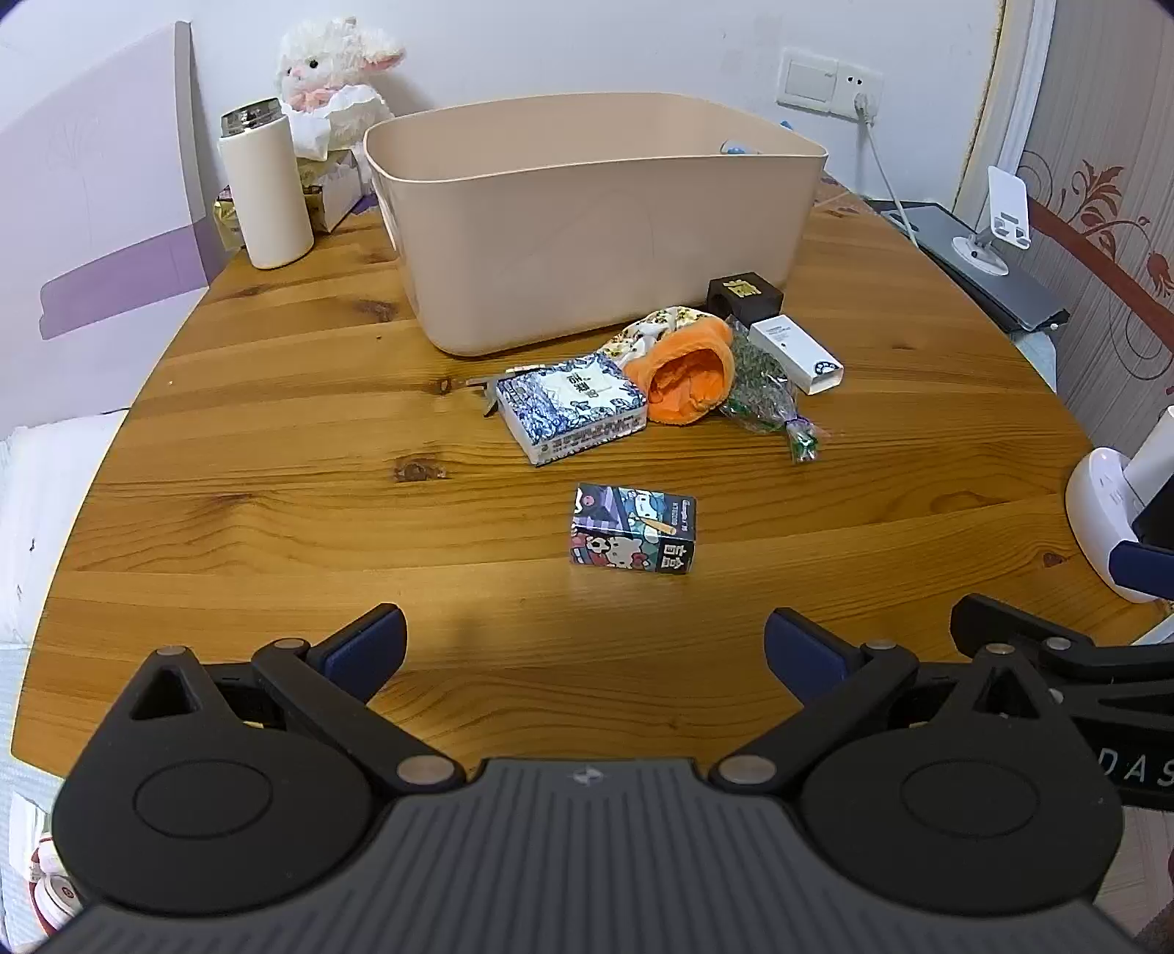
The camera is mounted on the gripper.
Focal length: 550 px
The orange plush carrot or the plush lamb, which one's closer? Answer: orange plush carrot
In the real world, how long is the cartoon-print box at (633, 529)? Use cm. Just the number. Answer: 5.0
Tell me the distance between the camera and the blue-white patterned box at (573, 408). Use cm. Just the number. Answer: 26.2
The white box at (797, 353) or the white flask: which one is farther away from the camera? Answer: white flask
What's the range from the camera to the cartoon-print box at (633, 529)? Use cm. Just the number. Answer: 21.6
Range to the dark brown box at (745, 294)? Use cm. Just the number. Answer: 32.4
